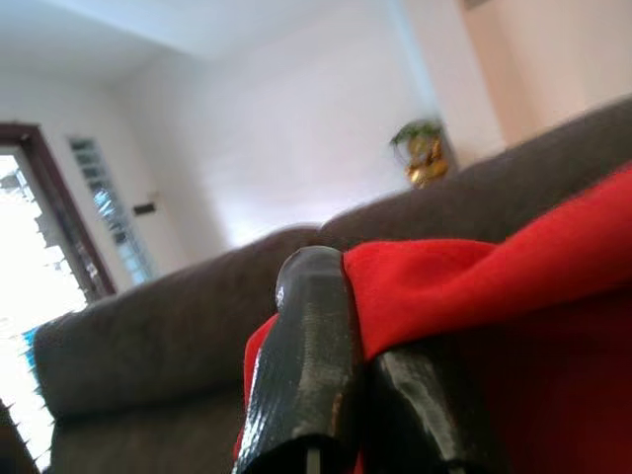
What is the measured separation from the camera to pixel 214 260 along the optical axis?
0.687m

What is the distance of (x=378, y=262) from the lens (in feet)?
0.241

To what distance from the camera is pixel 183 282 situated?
2.286ft

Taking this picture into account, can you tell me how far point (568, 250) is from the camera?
0.077 meters

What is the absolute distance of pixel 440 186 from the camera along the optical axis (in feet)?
1.673

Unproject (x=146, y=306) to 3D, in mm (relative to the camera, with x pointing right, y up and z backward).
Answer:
(-302, -128, -718)

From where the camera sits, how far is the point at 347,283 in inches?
2.75

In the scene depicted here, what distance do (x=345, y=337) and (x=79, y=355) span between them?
2.792 feet

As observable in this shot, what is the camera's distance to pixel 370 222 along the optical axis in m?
0.528

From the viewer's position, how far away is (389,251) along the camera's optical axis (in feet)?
0.247

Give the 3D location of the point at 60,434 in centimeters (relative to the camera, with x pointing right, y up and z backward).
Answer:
(-50.1, -39.2, -79.1)

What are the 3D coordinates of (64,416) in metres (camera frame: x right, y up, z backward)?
(-0.490, -0.355, -0.786)

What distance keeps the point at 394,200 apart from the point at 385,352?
1.604 feet

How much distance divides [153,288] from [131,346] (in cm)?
10.6

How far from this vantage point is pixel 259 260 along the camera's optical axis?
0.610 m
